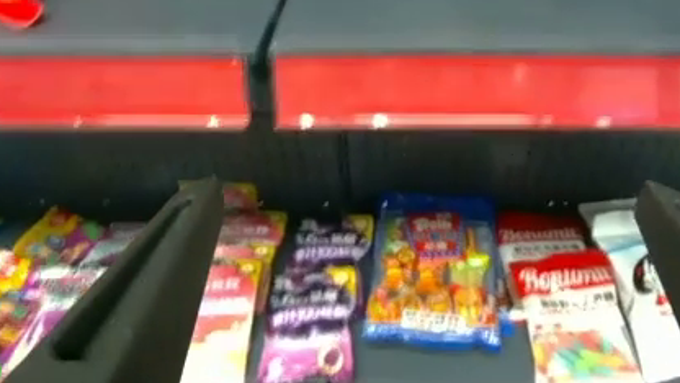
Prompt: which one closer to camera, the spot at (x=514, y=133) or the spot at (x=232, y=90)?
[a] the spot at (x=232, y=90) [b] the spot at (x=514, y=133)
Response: [a] the spot at (x=232, y=90)

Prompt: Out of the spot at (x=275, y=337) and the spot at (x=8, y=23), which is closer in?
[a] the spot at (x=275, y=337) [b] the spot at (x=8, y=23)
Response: [b] the spot at (x=8, y=23)

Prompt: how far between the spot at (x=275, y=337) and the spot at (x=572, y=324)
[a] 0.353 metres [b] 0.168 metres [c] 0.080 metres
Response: [a] 0.353 metres

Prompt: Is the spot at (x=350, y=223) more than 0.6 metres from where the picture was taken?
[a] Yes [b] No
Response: [a] Yes

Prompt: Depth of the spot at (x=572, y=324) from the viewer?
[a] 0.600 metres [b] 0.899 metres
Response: [a] 0.600 metres

